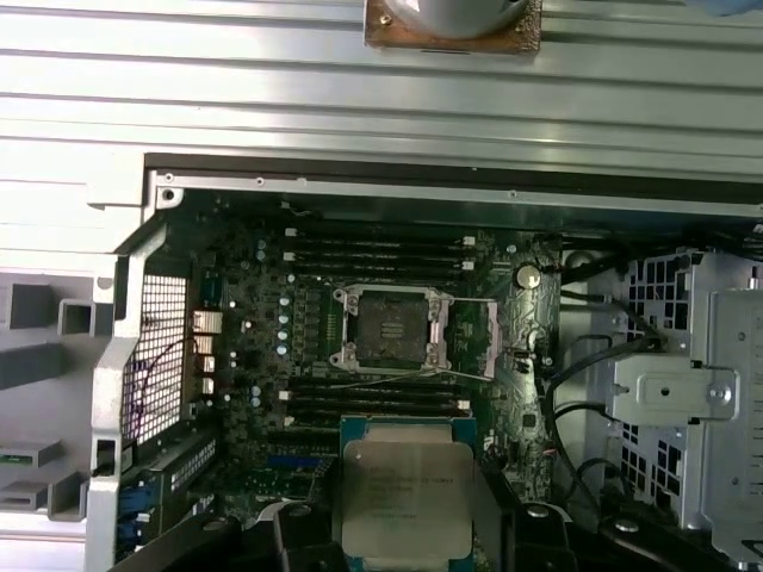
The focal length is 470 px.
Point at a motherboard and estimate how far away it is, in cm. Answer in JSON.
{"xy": [329, 321], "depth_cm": 40.5}
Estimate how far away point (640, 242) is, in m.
0.403
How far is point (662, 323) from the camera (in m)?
0.362
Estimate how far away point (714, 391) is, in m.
0.323
